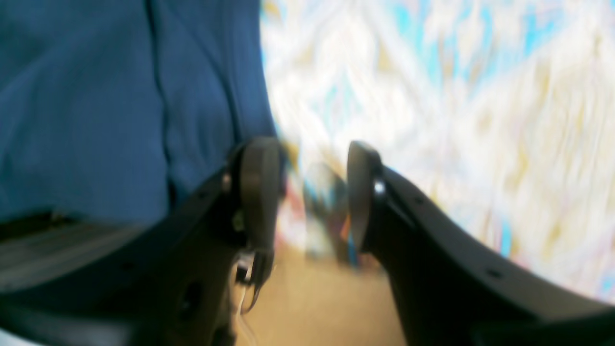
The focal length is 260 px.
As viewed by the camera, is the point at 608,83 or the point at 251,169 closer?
the point at 251,169

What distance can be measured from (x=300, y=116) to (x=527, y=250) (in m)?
0.143

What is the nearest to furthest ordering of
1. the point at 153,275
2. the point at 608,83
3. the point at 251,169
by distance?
1. the point at 153,275
2. the point at 251,169
3. the point at 608,83

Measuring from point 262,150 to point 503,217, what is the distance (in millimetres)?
133

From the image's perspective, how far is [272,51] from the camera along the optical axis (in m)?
0.153

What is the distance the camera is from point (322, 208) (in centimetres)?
15.8

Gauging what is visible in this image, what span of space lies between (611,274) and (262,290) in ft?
0.626

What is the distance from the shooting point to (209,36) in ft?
0.508

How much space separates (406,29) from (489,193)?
3.84 inches

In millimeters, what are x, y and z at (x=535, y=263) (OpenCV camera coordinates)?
(122, 48, 138)

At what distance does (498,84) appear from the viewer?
13.2 centimetres

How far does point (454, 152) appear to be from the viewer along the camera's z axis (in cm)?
14.1

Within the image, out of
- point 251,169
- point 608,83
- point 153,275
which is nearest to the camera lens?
point 153,275

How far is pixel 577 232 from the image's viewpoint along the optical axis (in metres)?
0.133

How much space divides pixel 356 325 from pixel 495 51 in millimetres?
169

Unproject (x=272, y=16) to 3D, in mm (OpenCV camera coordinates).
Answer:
(-20, -90, 150)

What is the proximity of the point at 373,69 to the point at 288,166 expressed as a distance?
0.236 feet

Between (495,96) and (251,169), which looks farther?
(495,96)

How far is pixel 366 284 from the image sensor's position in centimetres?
15.7

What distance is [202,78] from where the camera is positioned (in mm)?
154

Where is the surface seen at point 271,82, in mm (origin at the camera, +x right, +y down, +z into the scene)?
(-21, -54, 155)

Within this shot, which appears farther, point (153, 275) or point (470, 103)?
point (470, 103)

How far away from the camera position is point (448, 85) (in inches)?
5.39
